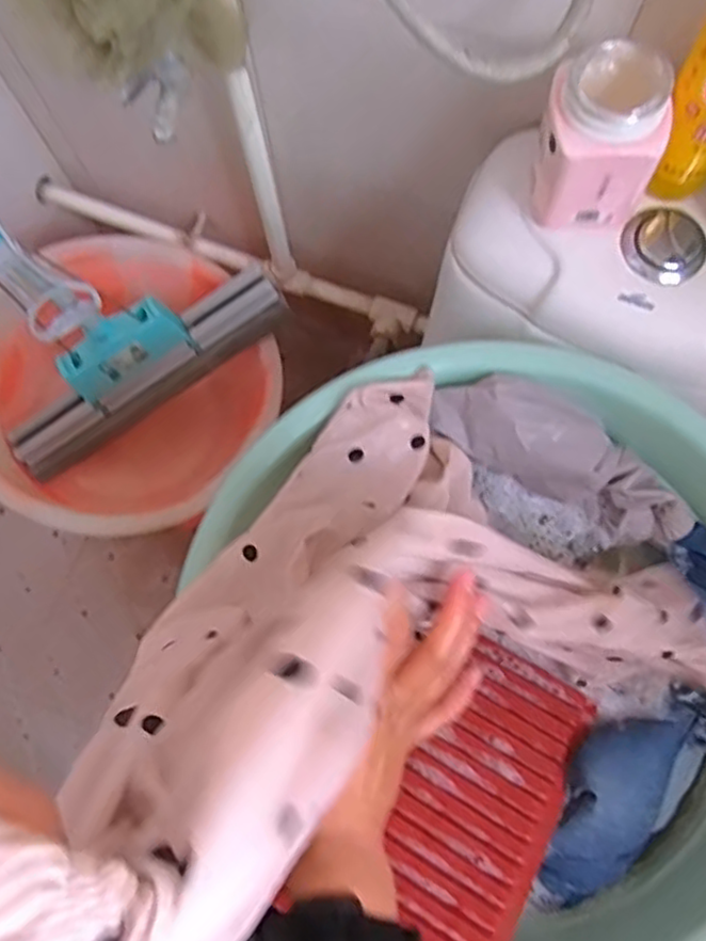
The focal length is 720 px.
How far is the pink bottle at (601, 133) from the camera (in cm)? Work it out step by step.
Edge pixels: (618, 38), (592, 226)
Physical size ≈ 14.1 cm
Size in pixels = √((618 - 592)² + (226 - 38)²) = 190 px
Depth = focal length × physical size / size in pixels = 720 × 14.1 / 190 = 53.4 cm
